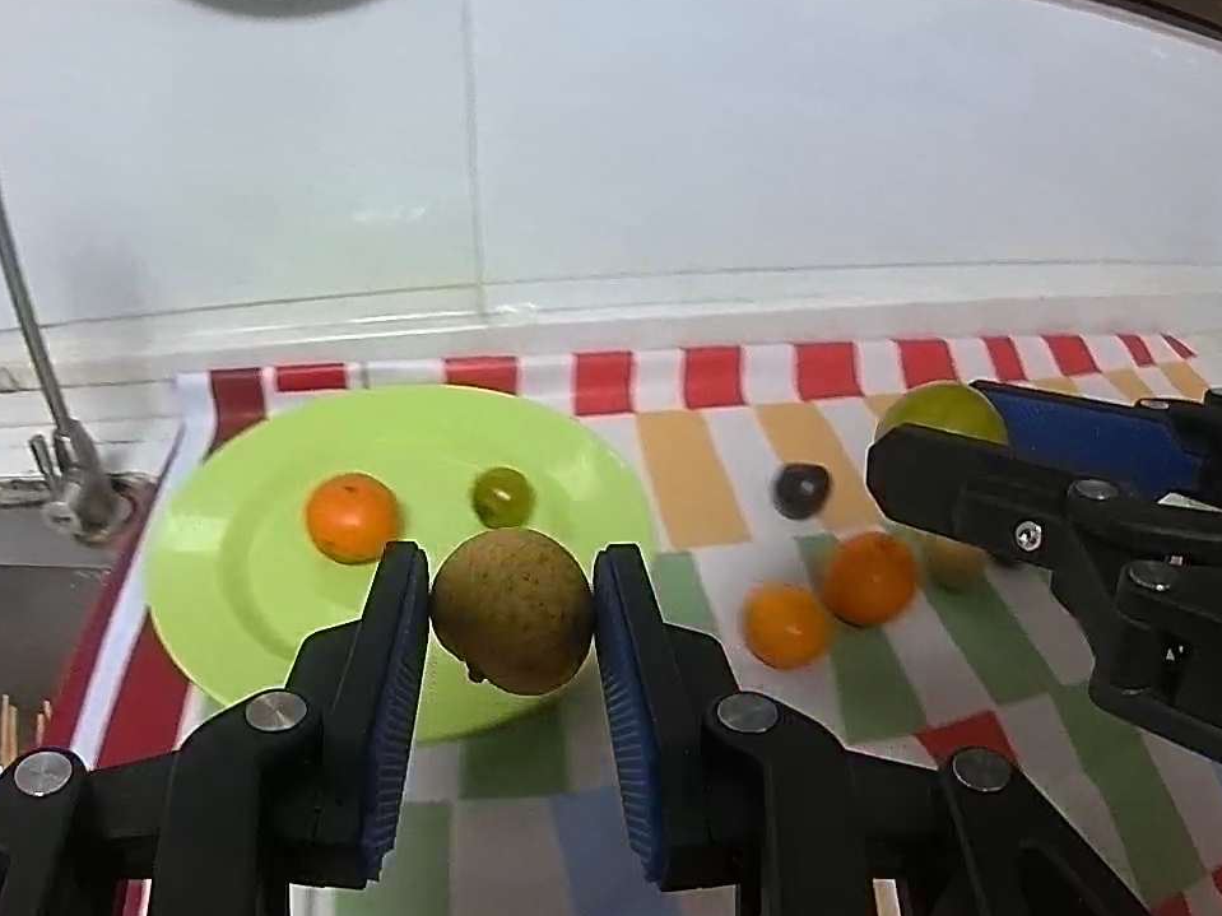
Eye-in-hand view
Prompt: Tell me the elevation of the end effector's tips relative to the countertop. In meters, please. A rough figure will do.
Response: approximately 0.15 m

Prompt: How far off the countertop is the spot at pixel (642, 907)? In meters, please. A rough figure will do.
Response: approximately 0.00 m

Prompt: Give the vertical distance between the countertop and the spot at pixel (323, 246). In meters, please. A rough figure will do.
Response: approximately 0.09 m

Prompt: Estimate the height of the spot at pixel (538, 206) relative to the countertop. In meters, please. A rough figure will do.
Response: approximately 0.10 m

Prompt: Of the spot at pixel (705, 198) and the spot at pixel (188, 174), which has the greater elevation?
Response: the spot at pixel (188, 174)

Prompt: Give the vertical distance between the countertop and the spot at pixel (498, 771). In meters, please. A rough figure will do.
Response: approximately 0.00 m

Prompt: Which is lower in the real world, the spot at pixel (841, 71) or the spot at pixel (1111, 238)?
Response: the spot at pixel (1111, 238)

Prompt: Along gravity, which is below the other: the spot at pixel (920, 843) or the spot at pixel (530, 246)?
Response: the spot at pixel (530, 246)

